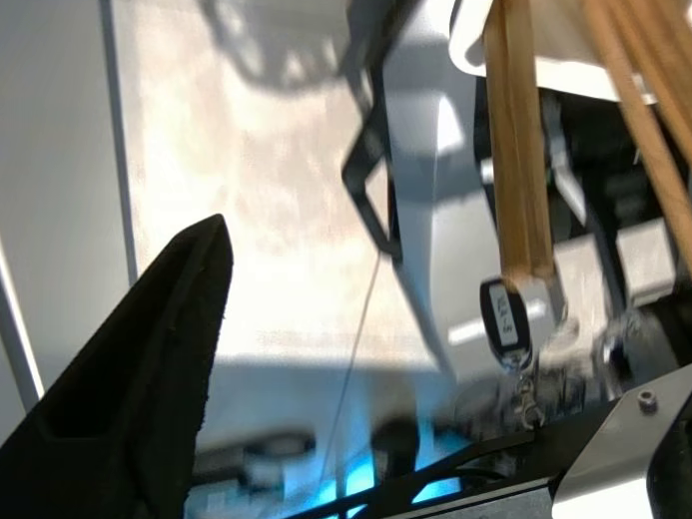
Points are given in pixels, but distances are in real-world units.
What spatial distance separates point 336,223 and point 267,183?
0.421ft

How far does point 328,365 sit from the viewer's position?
1.294 meters

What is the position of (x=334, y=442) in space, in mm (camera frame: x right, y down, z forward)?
(-28, 427, 1508)

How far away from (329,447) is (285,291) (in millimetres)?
549

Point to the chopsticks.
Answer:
(520, 156)

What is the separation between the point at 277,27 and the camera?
2.718ft

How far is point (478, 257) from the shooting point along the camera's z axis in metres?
0.753

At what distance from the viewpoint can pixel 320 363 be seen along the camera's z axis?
1287 mm

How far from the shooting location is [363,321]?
1.208m

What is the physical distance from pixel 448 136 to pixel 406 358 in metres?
0.740

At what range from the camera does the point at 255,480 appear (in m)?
1.594

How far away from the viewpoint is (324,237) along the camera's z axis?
105.2 cm

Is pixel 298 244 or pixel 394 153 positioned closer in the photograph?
pixel 394 153

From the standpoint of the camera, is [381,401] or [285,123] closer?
[285,123]

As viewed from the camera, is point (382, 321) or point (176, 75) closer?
point (176, 75)

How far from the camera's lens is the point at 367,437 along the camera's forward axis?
150.3cm

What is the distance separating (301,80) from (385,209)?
245 millimetres

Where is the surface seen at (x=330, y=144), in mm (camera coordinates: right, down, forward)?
(-22, -164, 933)
